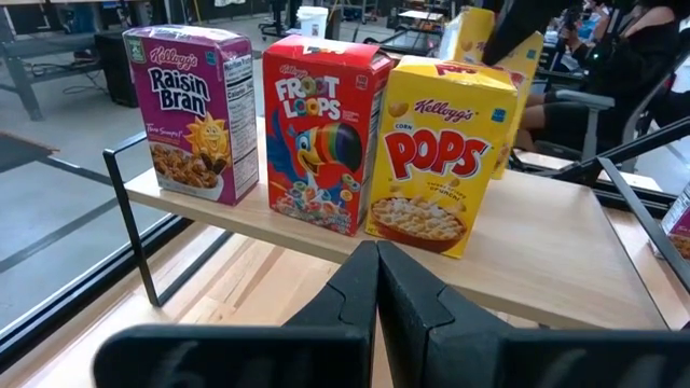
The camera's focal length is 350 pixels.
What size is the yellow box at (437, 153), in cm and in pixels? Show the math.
Actual span ≈ 12.2 cm
Edge pixels: (415, 244), (459, 64)
Span in the image = √((459 - 415)² + (244 - 64)²) = 185 px
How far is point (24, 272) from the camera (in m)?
1.417
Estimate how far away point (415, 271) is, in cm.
8.2
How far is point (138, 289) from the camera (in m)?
0.381
